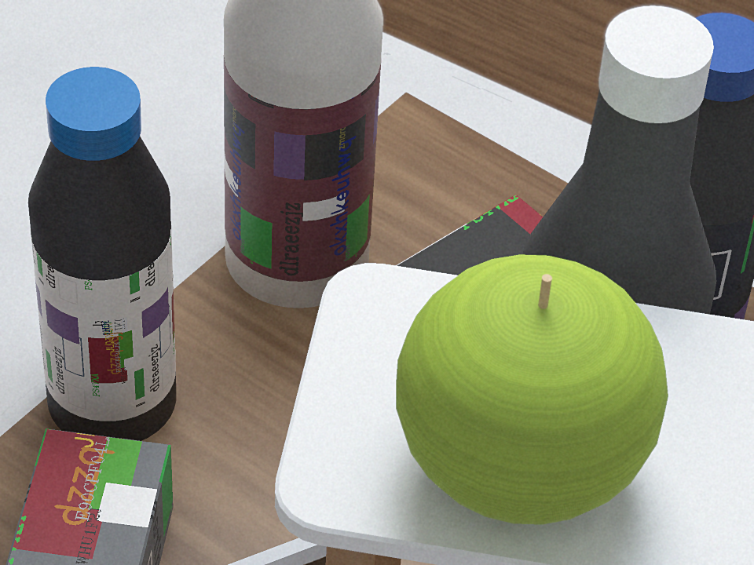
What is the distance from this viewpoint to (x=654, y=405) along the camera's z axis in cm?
58.5

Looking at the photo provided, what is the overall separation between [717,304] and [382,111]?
19.1 centimetres

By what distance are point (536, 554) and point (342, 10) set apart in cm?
24.7

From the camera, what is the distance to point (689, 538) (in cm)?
61.3

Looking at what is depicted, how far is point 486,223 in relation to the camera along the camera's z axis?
84.4 cm

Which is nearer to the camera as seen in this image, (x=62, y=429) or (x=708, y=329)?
(x=708, y=329)

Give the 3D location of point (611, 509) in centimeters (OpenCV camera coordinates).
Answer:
(6.3, 6.1, 61.8)

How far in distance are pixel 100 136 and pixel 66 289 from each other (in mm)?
67

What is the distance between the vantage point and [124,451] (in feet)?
2.562

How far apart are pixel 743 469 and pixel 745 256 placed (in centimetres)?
19.7

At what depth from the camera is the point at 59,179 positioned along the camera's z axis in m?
0.744

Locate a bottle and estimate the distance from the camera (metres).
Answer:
(103,262), 0.757 metres

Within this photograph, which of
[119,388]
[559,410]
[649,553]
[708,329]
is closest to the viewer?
[559,410]

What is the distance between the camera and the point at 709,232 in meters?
0.796

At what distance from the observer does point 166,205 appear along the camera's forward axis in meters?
0.765

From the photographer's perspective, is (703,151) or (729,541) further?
(703,151)

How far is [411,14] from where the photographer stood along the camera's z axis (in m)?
2.290

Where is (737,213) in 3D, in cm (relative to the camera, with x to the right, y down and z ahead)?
(12.4, -2.4, 79.2)
